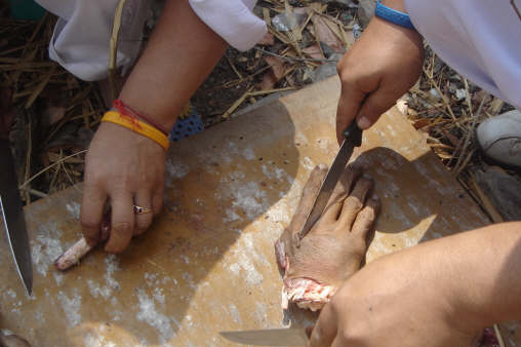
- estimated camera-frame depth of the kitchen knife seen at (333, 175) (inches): 27
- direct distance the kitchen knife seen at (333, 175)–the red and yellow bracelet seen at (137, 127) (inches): 8
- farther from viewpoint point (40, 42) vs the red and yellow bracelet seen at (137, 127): point (40, 42)
